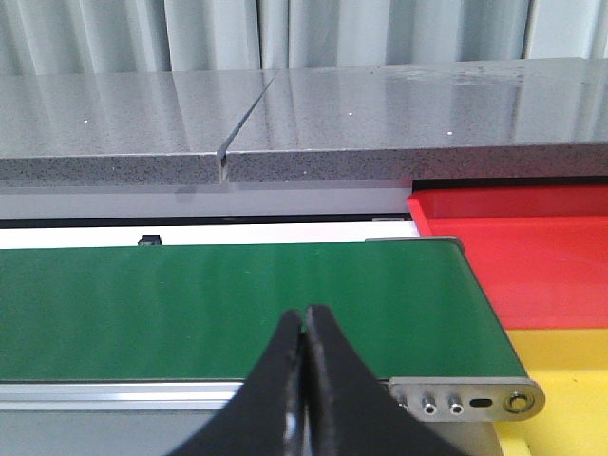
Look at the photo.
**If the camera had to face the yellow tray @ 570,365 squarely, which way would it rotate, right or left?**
right

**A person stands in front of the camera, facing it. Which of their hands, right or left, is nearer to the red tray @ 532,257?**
left

